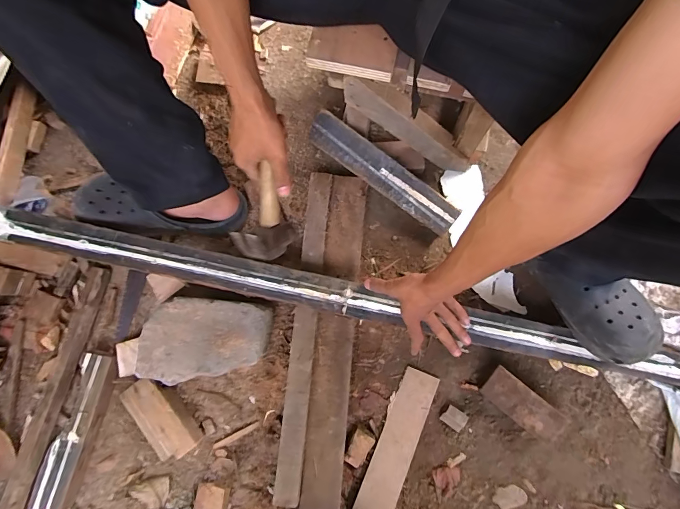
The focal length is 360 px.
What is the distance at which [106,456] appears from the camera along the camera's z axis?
2.086 feet

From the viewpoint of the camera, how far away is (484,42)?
29.6cm

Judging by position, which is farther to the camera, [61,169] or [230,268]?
[61,169]

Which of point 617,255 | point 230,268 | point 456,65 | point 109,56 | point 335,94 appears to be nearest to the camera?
point 456,65

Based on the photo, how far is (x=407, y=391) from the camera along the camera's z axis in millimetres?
605

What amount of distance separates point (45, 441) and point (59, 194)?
1.438 feet

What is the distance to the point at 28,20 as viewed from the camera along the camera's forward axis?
392mm

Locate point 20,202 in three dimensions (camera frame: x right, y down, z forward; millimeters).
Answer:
(-562, -93, 679)

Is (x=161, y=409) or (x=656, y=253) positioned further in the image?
(x=161, y=409)

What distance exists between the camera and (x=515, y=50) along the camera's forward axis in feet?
0.939

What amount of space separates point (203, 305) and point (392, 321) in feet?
0.993

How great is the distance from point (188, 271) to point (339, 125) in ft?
1.124

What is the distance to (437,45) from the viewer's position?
0.314m

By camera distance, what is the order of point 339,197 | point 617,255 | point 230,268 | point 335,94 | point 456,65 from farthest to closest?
point 335,94, point 339,197, point 230,268, point 617,255, point 456,65

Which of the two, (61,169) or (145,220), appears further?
(61,169)

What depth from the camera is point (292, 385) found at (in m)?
0.581

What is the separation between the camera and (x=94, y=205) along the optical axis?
2.031 feet

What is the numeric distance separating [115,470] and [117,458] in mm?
16

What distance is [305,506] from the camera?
0.568 meters

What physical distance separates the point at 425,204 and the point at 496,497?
493 mm

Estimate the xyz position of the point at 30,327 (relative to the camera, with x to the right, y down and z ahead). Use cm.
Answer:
(-54.7, 12.9, 68.6)

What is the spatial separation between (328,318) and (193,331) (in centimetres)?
21.3

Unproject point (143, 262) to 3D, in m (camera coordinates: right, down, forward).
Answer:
(-0.306, 0.011, 0.590)
